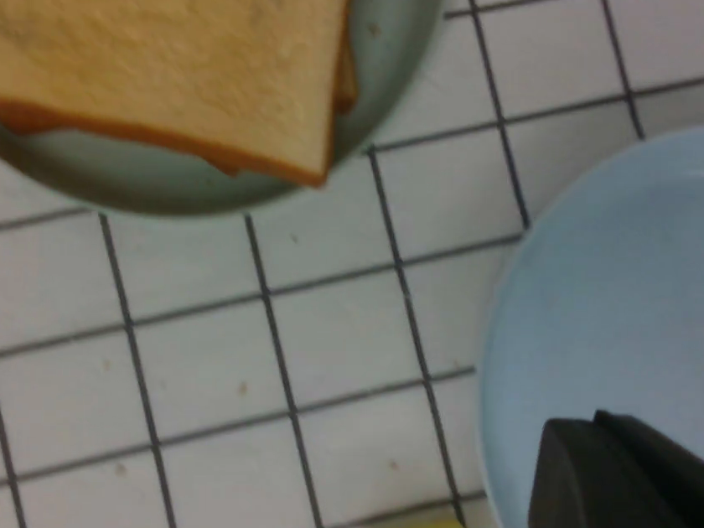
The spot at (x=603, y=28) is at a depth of 302 mm.
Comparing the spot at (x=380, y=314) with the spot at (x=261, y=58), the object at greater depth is the spot at (x=380, y=314).
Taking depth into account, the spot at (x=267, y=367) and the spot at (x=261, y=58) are 105 mm apart.
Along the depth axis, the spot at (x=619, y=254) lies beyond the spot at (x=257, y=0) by 45 mm.
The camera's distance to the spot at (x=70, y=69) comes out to 225 mm.
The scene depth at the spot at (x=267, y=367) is 265 mm.
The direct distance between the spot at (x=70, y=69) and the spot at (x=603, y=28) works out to 199 mm.
